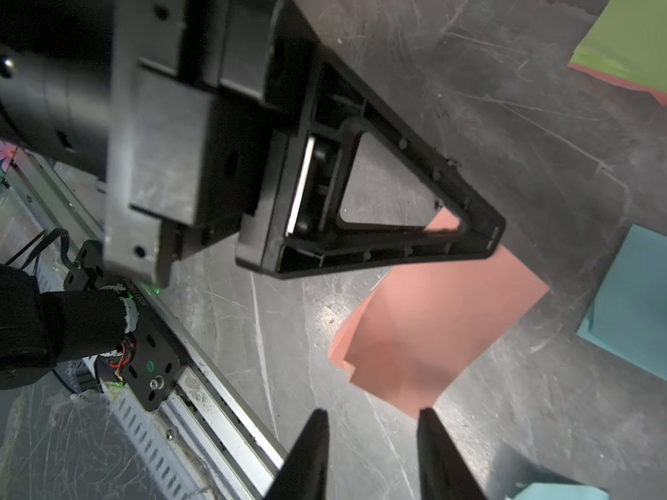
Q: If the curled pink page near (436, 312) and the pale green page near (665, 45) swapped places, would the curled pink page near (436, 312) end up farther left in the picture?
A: No
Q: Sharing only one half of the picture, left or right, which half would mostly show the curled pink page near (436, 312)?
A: Right
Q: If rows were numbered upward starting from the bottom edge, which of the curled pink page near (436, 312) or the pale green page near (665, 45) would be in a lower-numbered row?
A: The curled pink page
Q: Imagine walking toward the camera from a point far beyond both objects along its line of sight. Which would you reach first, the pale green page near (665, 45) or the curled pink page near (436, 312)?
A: The pale green page
